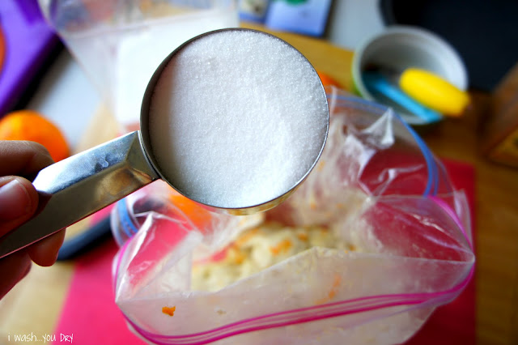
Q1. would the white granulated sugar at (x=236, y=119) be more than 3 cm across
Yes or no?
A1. yes

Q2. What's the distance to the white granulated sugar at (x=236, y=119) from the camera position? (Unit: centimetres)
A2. roughly 14.9 cm

